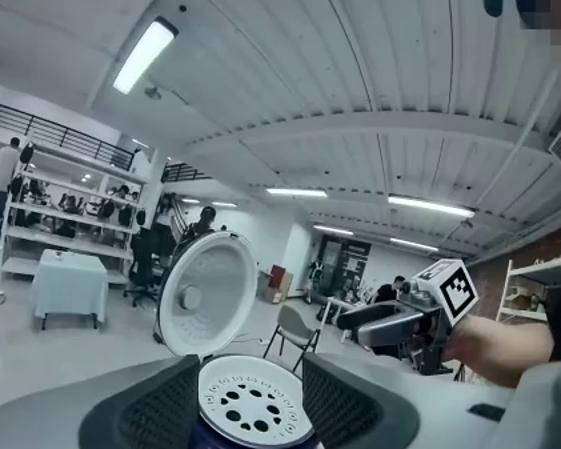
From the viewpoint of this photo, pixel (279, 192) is 383cm away.
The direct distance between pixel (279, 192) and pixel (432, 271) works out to 361cm.
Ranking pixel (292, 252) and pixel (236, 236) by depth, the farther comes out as pixel (292, 252).
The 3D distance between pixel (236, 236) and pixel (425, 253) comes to 582cm.
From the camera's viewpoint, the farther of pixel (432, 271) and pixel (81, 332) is pixel (81, 332).
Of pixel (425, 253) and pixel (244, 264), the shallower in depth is pixel (244, 264).
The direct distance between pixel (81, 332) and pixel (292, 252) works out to 445cm.
